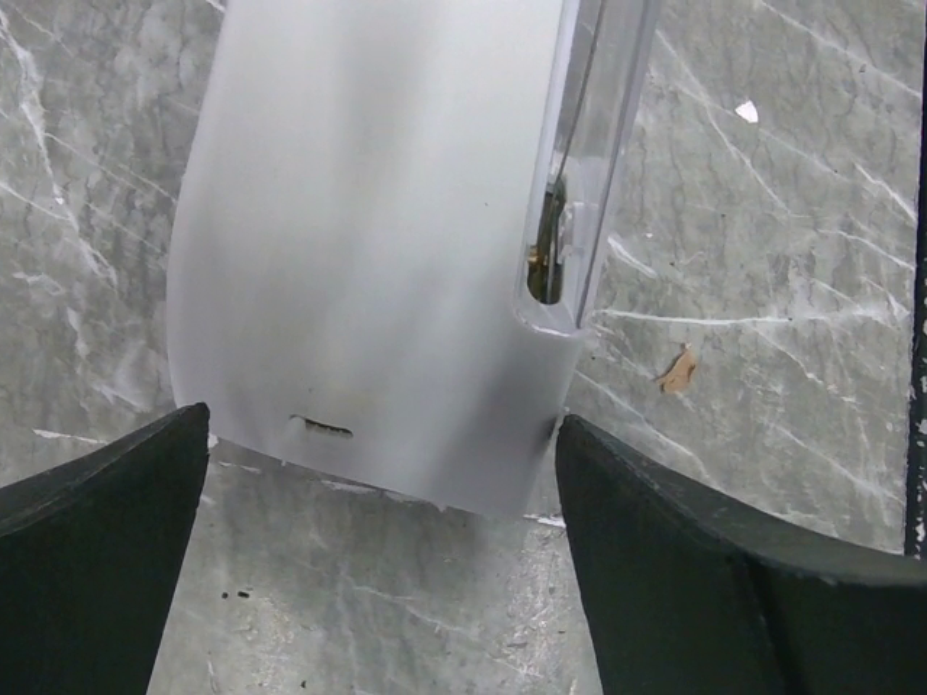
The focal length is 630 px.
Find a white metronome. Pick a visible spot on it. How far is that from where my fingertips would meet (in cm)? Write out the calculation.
Where the fingertips would meet: pixel (381, 425), depth ≈ 14.9 cm
White metronome: pixel (414, 122), depth ≈ 11.3 cm
Forward = object depth − fingertip depth = 11.3 − 14.9 = -3.6 cm
Right of the fingertips ≈ 0.8 cm
Down from the fingertips ≈ -5.9 cm
Distance = √(forward² + right² + down²) = √((-3.6)² + 0.8² + (-5.9)²) = 7.0 cm
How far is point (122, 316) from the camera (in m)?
0.225
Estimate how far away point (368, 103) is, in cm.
11.2
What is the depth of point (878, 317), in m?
0.239
